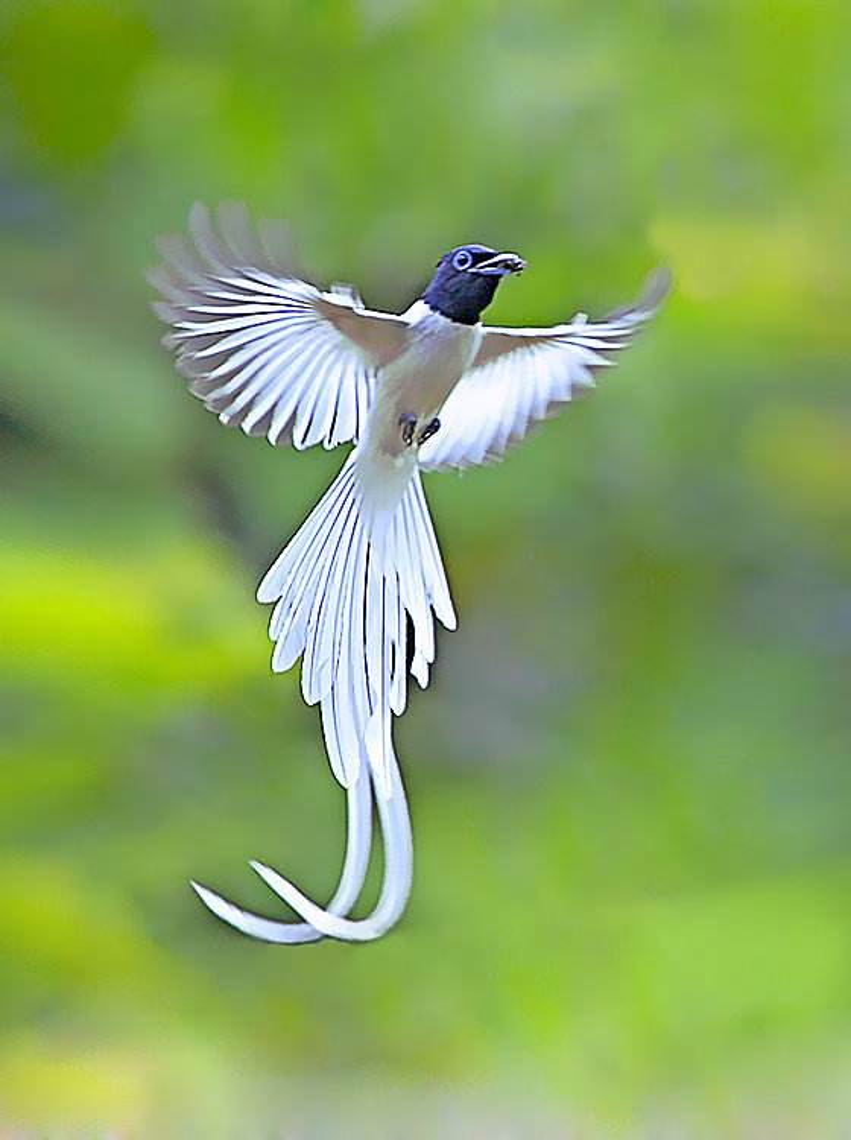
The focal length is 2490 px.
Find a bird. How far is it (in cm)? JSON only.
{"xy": [374, 494], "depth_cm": 121.5}
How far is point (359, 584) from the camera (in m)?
1.216
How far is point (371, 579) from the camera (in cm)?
121.8
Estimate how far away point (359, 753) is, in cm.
122.0
